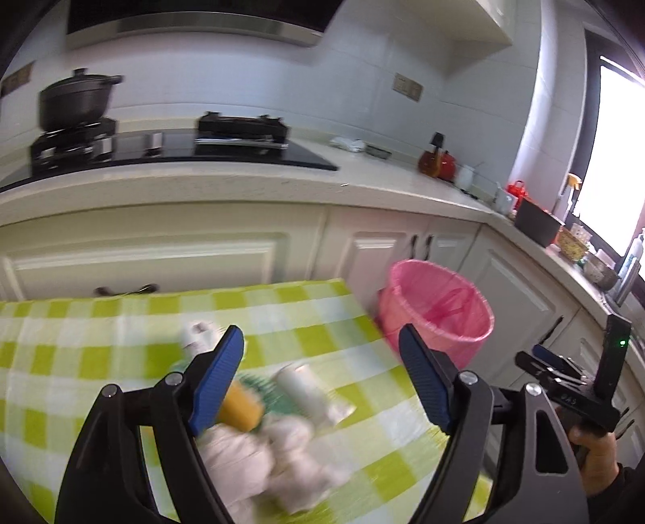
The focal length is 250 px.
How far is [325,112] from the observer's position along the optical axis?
2.760ft

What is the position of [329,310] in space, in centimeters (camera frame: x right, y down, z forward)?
(1.5, 7.8, 43.2)

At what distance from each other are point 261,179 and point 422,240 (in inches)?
17.98

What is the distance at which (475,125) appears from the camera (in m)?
0.834

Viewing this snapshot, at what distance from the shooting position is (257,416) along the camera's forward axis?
8.15 inches

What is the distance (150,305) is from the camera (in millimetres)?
327

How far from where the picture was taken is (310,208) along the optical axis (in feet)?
1.358

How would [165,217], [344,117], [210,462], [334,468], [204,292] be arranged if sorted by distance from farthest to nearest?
[344,117]
[204,292]
[165,217]
[334,468]
[210,462]

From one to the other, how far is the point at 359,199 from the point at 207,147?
30.0cm

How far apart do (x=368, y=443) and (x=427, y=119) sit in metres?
1.323

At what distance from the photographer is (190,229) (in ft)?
1.128

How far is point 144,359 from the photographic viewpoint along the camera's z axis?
253 millimetres

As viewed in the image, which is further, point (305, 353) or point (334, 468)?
point (305, 353)

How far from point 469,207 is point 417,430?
1.846 feet

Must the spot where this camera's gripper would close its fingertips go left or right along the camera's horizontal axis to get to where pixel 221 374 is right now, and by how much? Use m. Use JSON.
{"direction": "left", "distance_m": 0.039}

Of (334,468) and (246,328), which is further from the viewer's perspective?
(246,328)

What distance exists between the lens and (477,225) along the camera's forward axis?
0.701m

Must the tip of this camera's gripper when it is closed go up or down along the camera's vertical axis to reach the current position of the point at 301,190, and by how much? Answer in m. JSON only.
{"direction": "up", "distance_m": 0.146}

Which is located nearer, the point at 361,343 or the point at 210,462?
the point at 210,462

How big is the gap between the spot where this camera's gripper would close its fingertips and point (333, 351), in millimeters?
247

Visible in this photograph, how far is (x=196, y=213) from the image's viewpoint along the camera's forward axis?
33.0cm

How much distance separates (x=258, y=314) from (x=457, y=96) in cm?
128.3

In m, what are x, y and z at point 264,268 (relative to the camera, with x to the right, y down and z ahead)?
(-0.105, 0.005, 0.453)

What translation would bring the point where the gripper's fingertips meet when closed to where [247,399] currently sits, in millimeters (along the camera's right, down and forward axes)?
(-71, 96, 80)

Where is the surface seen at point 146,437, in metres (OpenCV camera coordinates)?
(-0.194, 0.191, 0.173)

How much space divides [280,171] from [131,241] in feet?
0.862

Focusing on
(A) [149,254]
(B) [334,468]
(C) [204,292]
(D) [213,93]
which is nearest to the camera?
(B) [334,468]
